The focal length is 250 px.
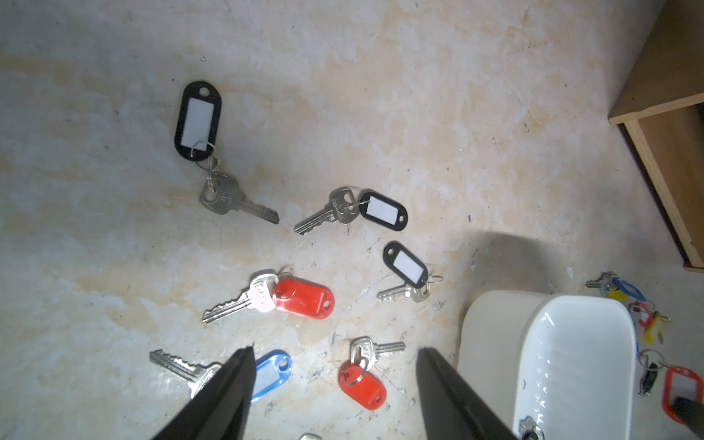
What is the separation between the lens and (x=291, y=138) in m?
0.180

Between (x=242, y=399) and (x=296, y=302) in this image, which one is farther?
(x=296, y=302)

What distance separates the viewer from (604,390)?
24.0cm

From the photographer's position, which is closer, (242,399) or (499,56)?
(242,399)

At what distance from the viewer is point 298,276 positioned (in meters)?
0.182

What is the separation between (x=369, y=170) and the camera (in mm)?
202

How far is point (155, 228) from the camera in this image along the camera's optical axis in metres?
0.151

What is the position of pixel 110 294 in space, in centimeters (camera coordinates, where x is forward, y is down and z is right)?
(14.3, 4.1, -13.6)

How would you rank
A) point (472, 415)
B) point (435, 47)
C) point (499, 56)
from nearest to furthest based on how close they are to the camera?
point (472, 415), point (435, 47), point (499, 56)

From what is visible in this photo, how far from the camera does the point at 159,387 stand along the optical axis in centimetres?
15.2

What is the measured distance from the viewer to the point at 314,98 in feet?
0.609

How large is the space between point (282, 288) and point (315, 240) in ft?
0.130

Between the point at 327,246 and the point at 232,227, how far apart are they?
68 millimetres

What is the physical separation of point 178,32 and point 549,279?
408mm

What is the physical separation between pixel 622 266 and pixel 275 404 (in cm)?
47.2

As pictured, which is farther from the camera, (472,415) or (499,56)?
(499,56)

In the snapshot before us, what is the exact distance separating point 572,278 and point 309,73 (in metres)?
0.368

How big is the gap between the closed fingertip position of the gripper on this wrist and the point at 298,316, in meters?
0.095

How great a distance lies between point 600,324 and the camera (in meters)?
0.239

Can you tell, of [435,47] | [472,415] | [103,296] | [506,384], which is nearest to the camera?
[472,415]

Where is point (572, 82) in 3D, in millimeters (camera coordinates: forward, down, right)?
(300, -158, 281)

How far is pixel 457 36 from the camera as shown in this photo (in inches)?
9.27

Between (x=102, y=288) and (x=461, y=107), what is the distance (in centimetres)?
30.3

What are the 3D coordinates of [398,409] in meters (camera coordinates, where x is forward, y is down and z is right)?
(0.213, 0.154, 0.047)

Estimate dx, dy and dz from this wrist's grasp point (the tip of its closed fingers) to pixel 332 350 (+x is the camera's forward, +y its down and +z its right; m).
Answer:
(0.096, 0.044, -0.009)

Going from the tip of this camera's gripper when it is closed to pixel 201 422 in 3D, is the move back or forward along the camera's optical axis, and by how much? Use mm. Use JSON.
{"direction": "back", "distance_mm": 35}

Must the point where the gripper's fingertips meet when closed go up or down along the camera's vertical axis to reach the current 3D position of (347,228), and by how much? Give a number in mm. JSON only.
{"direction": "up", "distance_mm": 44}
